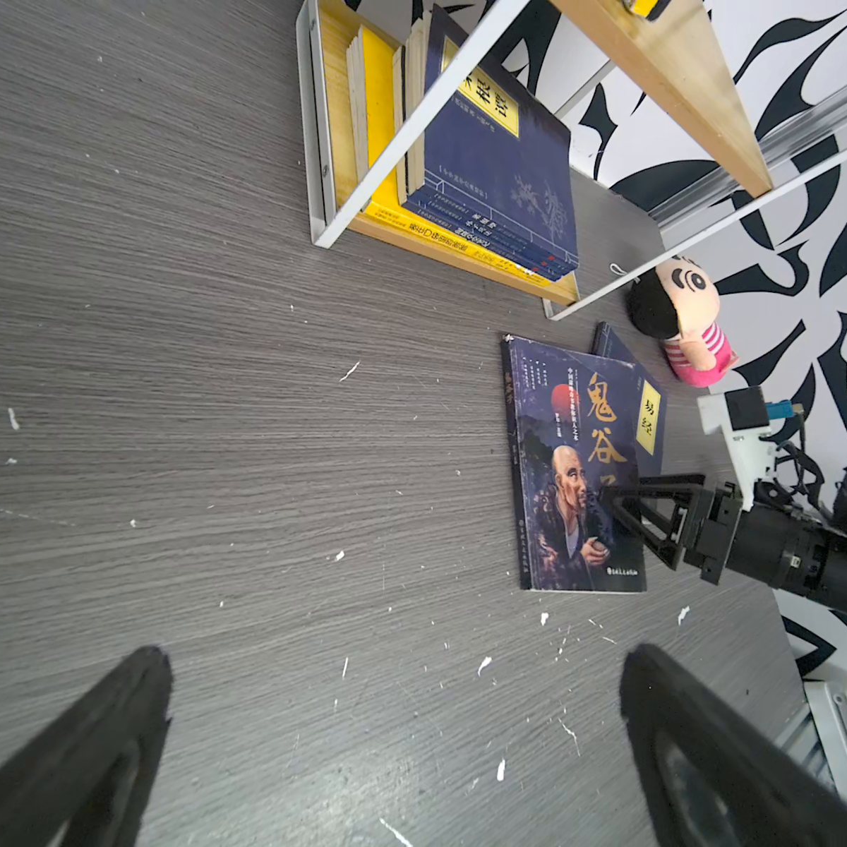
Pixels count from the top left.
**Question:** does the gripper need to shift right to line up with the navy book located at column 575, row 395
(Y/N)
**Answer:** Y.

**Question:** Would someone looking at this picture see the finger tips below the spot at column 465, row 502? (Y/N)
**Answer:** Y.

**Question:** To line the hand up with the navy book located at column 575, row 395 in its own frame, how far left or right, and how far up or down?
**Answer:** Right 7.5 in, down 4.7 in.

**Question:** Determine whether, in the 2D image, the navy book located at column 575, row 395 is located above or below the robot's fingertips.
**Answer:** Above.

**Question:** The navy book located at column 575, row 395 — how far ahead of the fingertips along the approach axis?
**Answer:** Approx. 14.6 in.

